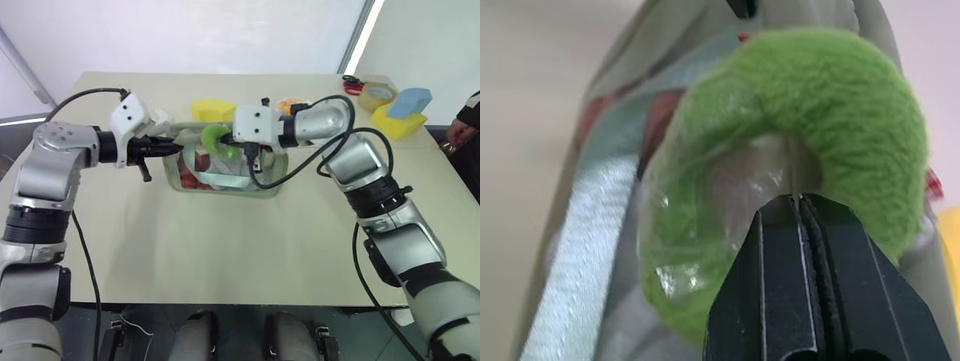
Of the surface at (551,339) and the surface at (719,216), the one nearer the lens is the surface at (719,216).
The front-to-back separation from the surface at (871,257) back to the surface at (540,193) is 158mm.
The straight-line distance between the surface at (871,257) and the surface at (551,339) is 125mm.
The depth of the surface at (693,109) is 103mm.
